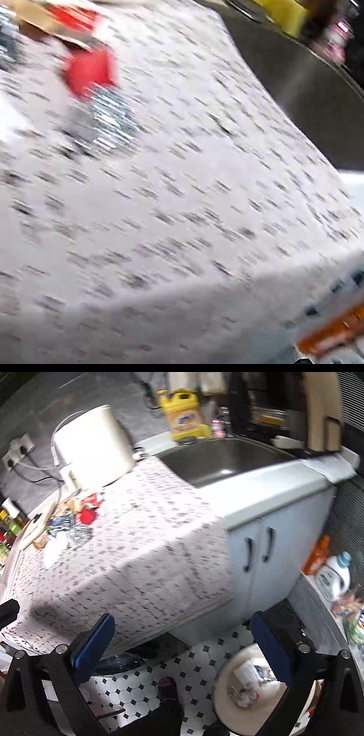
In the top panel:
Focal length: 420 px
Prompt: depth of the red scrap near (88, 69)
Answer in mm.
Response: 312 mm or so.

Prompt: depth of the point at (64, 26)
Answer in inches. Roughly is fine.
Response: It's roughly 14 in from the lens.

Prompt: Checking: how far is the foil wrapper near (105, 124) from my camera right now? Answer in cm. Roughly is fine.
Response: Maybe 27 cm.

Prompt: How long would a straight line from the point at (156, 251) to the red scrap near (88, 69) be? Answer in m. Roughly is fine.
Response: It's about 0.16 m.

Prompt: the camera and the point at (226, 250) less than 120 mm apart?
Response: no

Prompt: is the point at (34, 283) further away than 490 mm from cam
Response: no

